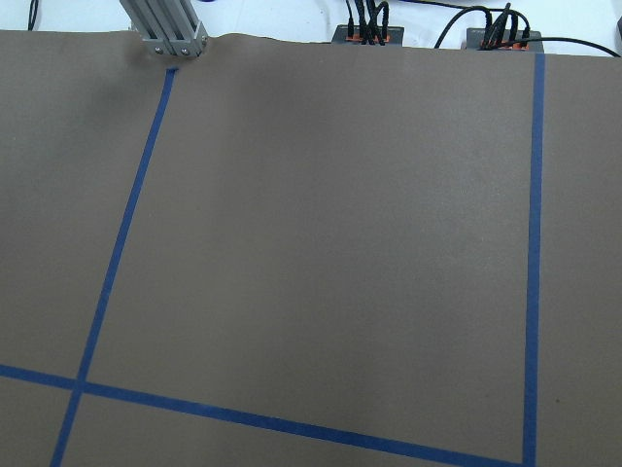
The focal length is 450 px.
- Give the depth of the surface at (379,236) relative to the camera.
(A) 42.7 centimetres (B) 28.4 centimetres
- (A) 42.7 centimetres
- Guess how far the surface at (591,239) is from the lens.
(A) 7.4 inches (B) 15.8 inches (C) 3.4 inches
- (B) 15.8 inches
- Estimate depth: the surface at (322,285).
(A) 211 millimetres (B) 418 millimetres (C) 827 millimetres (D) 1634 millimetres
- (B) 418 millimetres
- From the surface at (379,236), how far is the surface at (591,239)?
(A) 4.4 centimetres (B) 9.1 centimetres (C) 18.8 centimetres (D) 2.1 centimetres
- (C) 18.8 centimetres
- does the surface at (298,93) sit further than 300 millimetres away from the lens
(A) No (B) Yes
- (B) Yes
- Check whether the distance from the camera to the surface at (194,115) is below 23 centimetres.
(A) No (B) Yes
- (A) No
